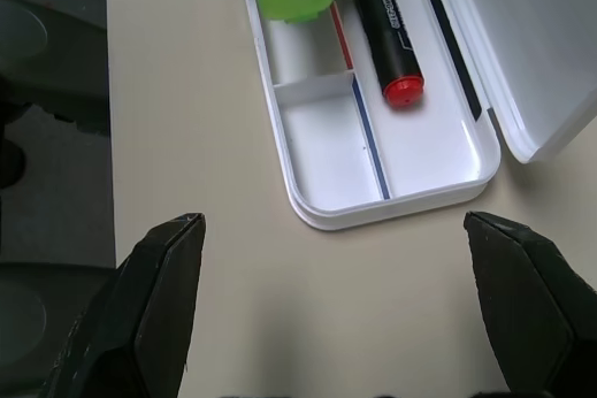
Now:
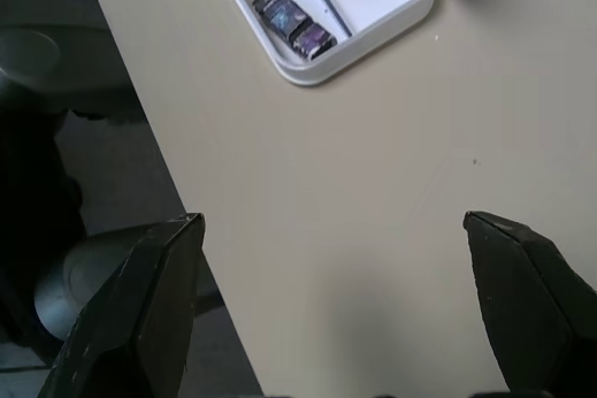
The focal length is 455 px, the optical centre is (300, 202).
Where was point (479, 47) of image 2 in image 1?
hidden
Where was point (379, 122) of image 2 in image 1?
[386, 306]
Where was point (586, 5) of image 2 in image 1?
out of view
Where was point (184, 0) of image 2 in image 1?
[207, 69]
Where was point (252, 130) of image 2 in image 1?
[234, 257]
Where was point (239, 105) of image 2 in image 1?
[229, 219]
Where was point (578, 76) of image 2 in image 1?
out of view
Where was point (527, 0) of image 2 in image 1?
[588, 227]
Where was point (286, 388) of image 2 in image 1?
out of view
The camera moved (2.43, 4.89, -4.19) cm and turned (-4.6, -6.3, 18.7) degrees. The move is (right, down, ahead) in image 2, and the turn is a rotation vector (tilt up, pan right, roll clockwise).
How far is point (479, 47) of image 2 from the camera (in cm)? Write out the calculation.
In image 1: hidden, so can't triangulate
Estimated depth ≈ 20.9 cm
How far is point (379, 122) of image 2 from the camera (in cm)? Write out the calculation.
In image 1: (386, 306)
Lens distortion: small
With the camera's turn undone = (386, 306) rotated by (4.6, 6.3, -18.7) degrees = (461, 230)
Shift in y = 230 − 122 = 108 px
Pixels from centre = 230 − 202 = 28 px
Depth = (focal length × move down − pixels from centre × move ahead) / shift = (455 × 4.89 − 28 × (-4.19)) / 108 = (2224.95 − (-117.32)) / 108 = 2342.27 / 108 = 21.7 cm
